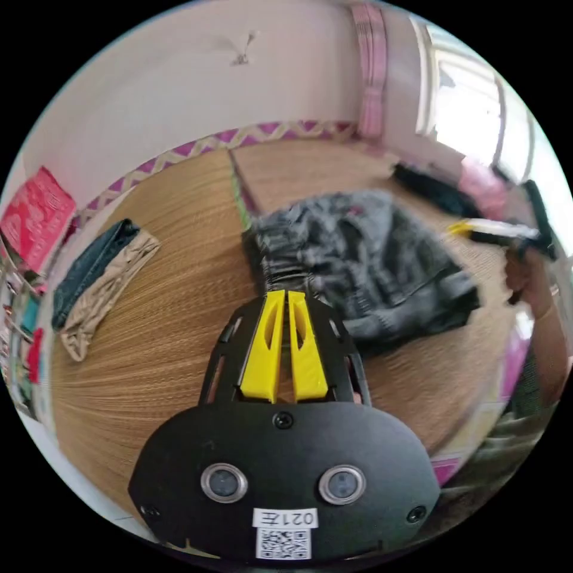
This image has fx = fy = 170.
**Question:** Is the distance from the camera to the spot at (154, 325) smaller than the distance from the camera to the spot at (305, 175)? (yes/no)
**Answer:** yes

**Question:** how far the spot at (170, 163) from the woven mat seen at (166, 334)
**Answer:** around 204.5cm

**Question:** If you stretched a string from the spot at (305, 175) straight to the spot at (414, 196), how long would it be?
**Answer:** around 47.4cm

**Question:** Please report the distance between the lens and the spot at (385, 255).
**Answer:** around 28.5cm

**Question:** How much farther away does the spot at (170, 163) sit than the spot at (180, 360)?
**Answer:** around 100.5cm

